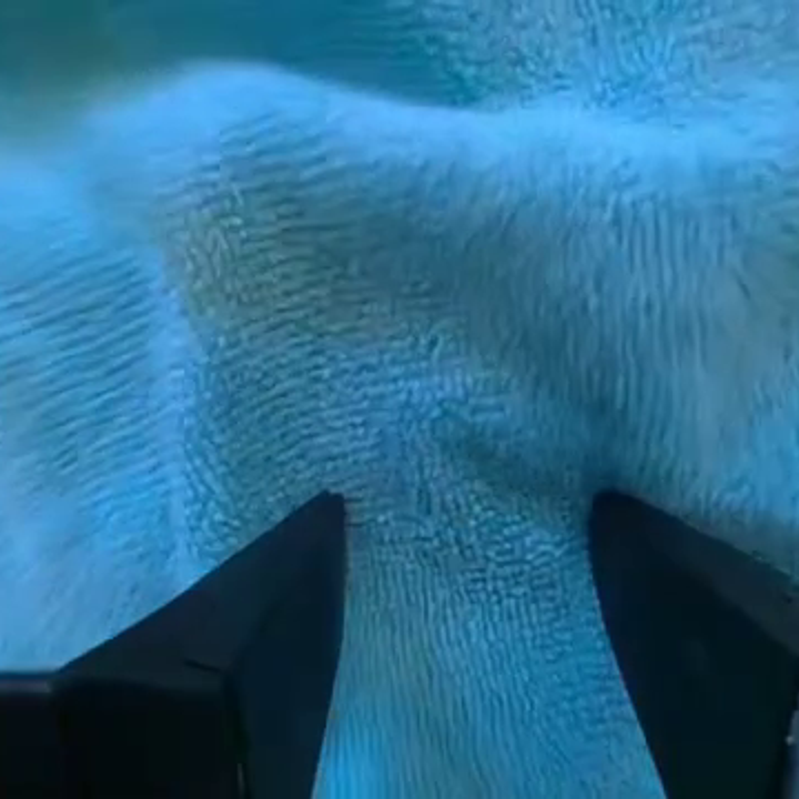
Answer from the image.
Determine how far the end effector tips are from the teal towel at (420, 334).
0.030 m
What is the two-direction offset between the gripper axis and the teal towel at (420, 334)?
left by 0.009 m, then up by 0.028 m
